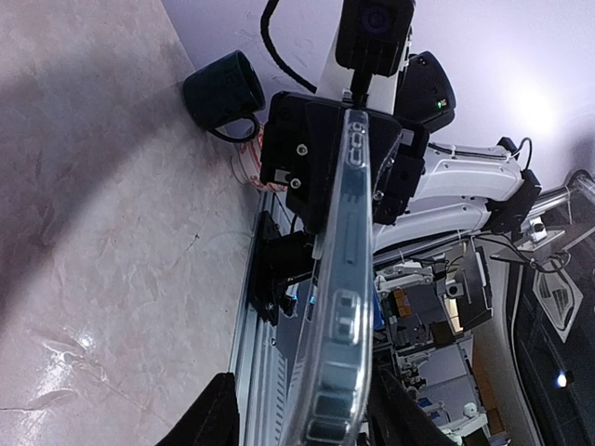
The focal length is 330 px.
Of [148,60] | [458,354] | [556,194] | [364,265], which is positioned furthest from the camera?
[458,354]

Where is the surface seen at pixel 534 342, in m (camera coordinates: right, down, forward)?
(3.371, 1.700, 3.647)

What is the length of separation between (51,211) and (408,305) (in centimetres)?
395.8

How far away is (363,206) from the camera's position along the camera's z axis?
0.086m

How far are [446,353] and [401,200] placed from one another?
149.79 inches

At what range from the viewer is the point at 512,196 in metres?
0.374

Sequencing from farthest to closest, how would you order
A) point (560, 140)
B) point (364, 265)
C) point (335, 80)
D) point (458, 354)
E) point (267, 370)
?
point (458, 354), point (560, 140), point (267, 370), point (335, 80), point (364, 265)

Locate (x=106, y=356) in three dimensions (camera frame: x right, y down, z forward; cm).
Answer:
(-11.8, 8.2, 16.7)

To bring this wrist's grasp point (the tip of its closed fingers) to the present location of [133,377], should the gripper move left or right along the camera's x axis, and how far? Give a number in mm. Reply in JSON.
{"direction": "left", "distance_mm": 110}

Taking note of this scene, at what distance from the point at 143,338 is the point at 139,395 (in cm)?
4.2

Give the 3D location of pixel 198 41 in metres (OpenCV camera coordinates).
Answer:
(-0.172, -0.314, 0.489)

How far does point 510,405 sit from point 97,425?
582.4cm

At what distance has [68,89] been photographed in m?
0.191

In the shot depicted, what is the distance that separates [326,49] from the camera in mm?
509

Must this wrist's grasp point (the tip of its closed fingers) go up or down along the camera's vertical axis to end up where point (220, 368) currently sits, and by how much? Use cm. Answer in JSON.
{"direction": "down", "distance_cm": 8.6}

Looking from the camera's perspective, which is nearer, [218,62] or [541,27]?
[218,62]

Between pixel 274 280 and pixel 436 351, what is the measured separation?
3576 millimetres

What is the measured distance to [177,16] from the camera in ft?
1.500

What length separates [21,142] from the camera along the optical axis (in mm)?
144

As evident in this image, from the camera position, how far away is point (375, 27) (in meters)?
0.141

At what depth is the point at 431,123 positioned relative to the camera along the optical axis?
0.814 feet

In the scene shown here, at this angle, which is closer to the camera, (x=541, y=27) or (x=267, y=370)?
(x=267, y=370)

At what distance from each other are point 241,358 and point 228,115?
0.291m

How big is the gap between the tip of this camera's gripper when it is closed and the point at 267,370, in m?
0.304

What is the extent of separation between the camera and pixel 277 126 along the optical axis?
7.49 inches

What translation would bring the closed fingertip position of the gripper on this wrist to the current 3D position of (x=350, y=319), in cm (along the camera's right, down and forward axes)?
(0.9, -3.2, -3.3)
